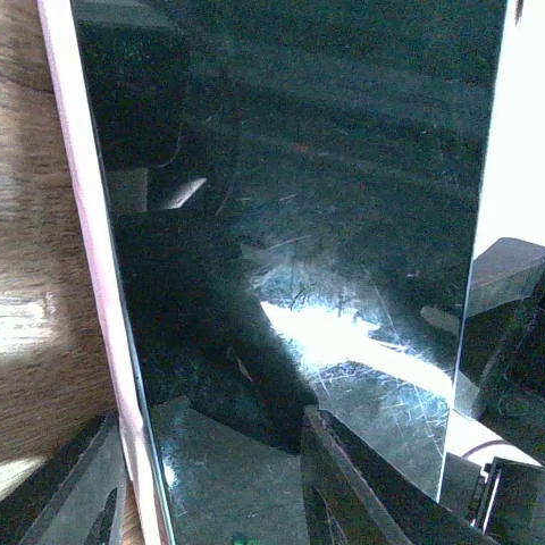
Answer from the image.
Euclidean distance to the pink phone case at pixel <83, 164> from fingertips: 2.4 in
